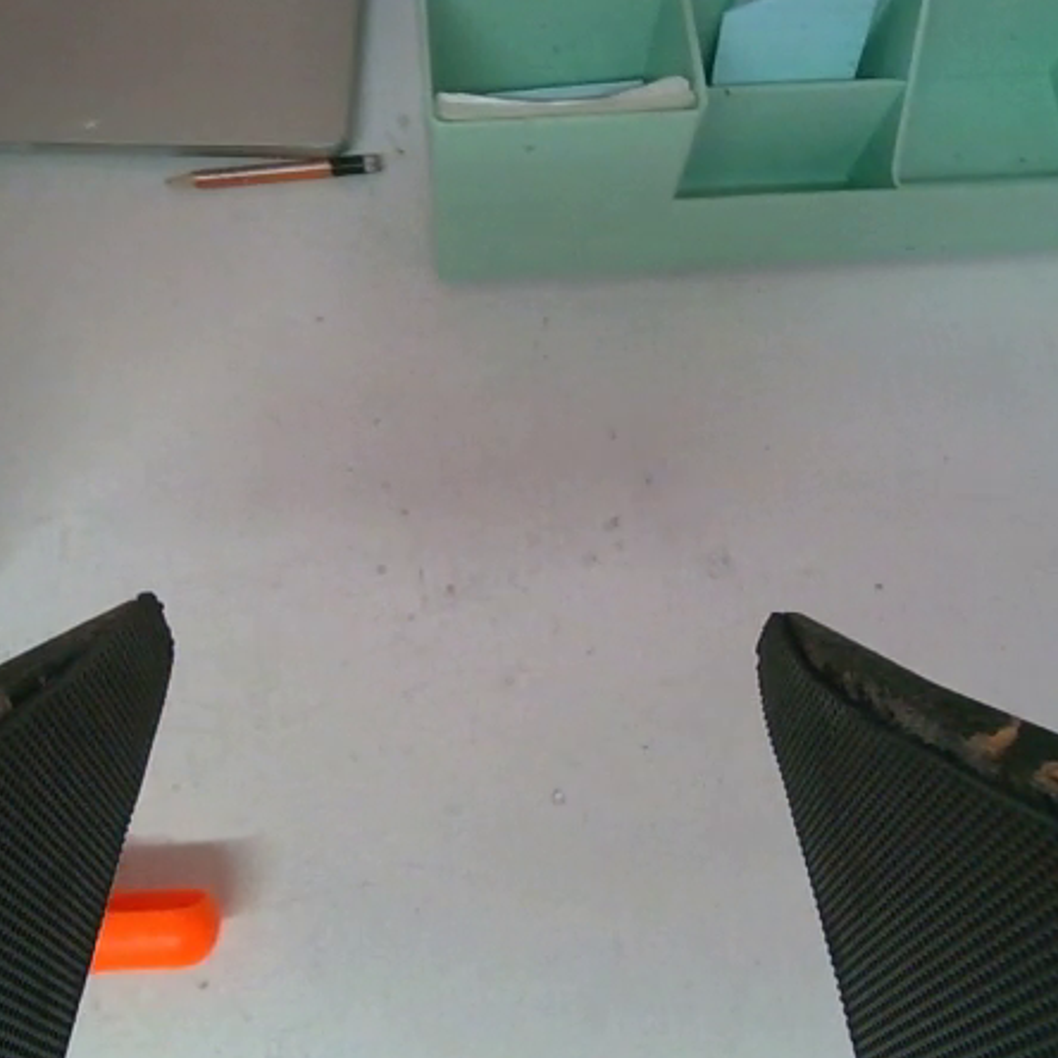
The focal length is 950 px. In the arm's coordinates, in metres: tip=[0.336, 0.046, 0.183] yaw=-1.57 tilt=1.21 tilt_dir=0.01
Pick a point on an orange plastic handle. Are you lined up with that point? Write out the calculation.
Orange plastic handle: pixel (167, 925)
Where the gripper would land if lowered vertically: (469, 743)
Gap right in the image ≈ -0.087 m
Gap up in the image ≈ -0.056 m
Image right, in the arm's axes = (cos(yaw), sin(yaw)) = (cos(-1.57), sin(-1.57)) = (0.001, -1.000)
Image up, in the arm's axes = (-sin(yaw), cos(yaw)) = (1.000, 0.001)
Move = gap right × image right + gap up × image up = -0.087 × (0.001, -1.000) + (-0.056) × (1.000, 0.001) = (-0.056, 0.087) m
Goal = tip + move = (0.336, 0.046) + (-0.056, 0.087) = (0.280, 0.133) m
Distance to move = √((-0.056)² + 0.087²) = 0.103 m
Lined up (within 0.02 m)? 0.103 ≥ 0.02, so no
